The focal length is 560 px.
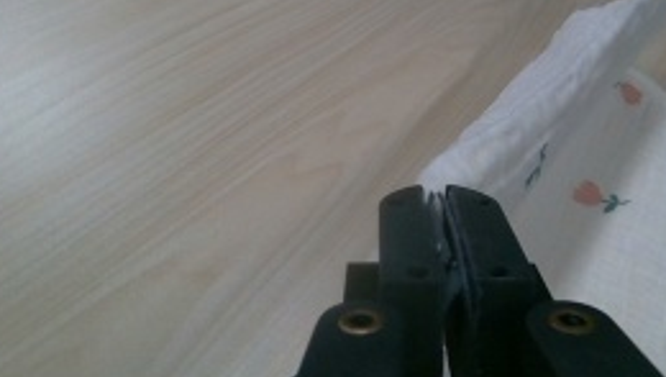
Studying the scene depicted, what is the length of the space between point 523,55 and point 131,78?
0.232m

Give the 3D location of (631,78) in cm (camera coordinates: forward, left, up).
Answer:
(33.7, -18.9, 7.0)

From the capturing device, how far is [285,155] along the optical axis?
274 mm

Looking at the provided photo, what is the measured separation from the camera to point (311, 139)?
282mm

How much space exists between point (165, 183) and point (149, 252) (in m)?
0.038

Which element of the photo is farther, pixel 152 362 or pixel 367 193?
pixel 367 193

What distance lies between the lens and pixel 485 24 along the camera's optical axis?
36.6 cm

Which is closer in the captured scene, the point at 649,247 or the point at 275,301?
the point at 275,301

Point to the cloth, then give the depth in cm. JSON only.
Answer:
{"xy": [621, 160], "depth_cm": 28.7}

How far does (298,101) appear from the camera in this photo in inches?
11.86

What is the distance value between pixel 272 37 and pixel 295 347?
7.82 inches

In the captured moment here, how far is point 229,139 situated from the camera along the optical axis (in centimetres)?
27.9

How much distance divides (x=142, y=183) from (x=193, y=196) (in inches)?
0.96

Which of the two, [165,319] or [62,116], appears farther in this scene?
[62,116]

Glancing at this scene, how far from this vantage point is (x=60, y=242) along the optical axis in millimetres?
235

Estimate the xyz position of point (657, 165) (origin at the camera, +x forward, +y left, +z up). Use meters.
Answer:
(0.286, -0.175, 0.013)

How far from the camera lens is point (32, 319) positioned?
21.2 cm

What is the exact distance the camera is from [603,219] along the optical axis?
258mm
